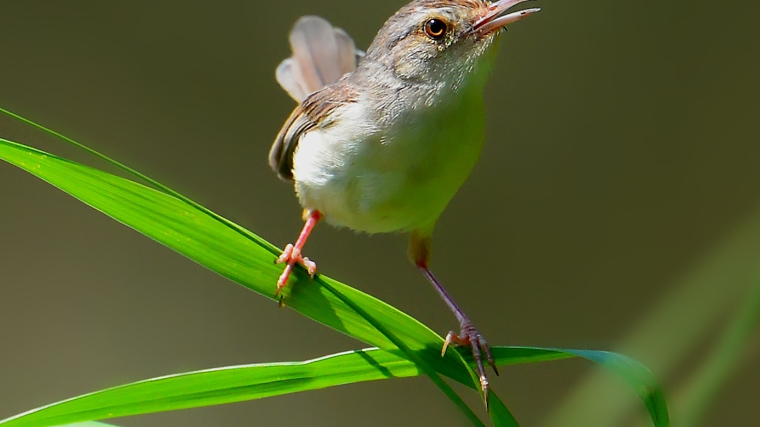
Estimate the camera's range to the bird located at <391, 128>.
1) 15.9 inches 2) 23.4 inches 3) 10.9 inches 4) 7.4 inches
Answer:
4
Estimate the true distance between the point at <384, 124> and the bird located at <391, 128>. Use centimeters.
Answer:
0.2 centimeters.
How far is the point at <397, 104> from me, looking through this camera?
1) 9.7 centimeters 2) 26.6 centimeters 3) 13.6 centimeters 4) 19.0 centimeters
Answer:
4
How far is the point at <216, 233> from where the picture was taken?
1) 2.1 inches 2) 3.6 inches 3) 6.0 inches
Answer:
3
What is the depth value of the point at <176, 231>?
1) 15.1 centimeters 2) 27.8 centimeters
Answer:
1
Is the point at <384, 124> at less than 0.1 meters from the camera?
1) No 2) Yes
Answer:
1
